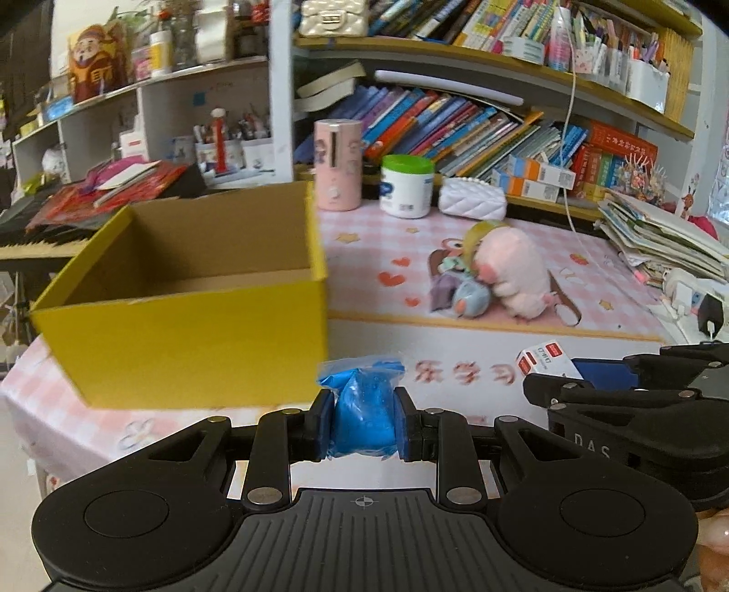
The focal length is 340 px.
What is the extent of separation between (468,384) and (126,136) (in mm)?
1025

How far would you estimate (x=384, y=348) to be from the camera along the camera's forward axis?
0.328 meters

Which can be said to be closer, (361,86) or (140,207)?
(140,207)

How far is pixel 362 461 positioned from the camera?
0.766ft

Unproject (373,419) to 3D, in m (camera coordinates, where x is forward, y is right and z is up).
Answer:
(0.129, 0.003, -0.041)

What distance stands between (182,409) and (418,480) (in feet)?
0.661

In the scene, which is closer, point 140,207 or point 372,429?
point 372,429

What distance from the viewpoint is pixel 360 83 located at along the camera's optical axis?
23.76 inches

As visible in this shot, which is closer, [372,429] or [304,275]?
[372,429]

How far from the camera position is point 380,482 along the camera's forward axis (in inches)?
8.69

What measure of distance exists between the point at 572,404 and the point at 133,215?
0.459 meters

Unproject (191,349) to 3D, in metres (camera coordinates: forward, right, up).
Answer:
(0.215, -0.122, -0.025)

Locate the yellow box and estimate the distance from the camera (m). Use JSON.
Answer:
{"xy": [192, 337], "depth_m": 0.207}

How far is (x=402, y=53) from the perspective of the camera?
1.826ft

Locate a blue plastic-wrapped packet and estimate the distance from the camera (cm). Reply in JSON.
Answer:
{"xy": [362, 410], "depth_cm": 13.2}

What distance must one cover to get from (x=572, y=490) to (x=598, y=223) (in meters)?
0.755

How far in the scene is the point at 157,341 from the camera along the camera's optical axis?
0.672 feet

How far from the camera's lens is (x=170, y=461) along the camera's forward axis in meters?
0.066

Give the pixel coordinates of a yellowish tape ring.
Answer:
(479, 230)

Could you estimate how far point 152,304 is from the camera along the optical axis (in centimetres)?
18.6
